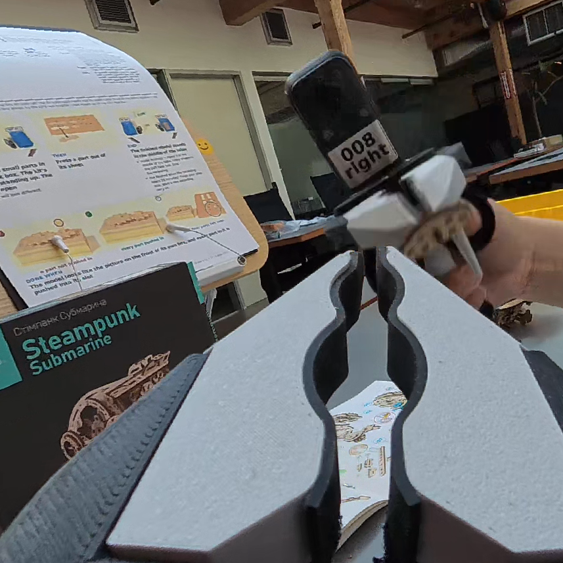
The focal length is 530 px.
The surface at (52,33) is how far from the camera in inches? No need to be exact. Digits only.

31

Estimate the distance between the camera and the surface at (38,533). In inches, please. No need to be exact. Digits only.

3

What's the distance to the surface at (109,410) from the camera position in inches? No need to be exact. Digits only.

16

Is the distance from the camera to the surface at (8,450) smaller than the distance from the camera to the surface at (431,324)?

No.

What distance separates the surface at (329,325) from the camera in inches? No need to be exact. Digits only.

4

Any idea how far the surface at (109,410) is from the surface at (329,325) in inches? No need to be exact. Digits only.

14

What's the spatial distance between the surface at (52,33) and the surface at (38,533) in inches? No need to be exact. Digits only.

33

